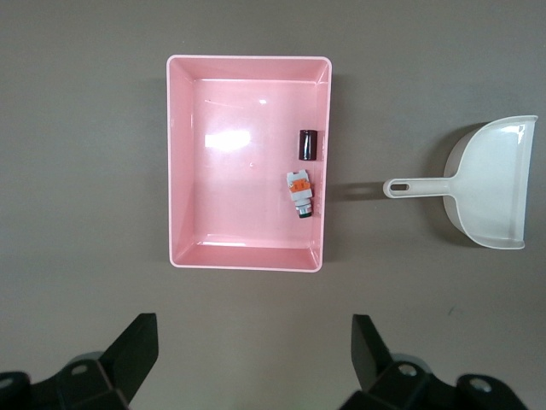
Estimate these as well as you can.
The beige dustpan seen at 493,192 lies at roughly 59 cm from the camera.
The distance between the camera and the bin seen at 177,171 comes out to 53 cm.
Comparing how far the surface at 161,374 and the surface at 319,111 are from the camera, the nearer is the surface at 319,111.
The direct distance between the beige dustpan seen at 493,192 and the bin seen at 177,171 works out to 56 cm.
From the lens, the dark cylinder seen at 307,144 is about 57 cm away.
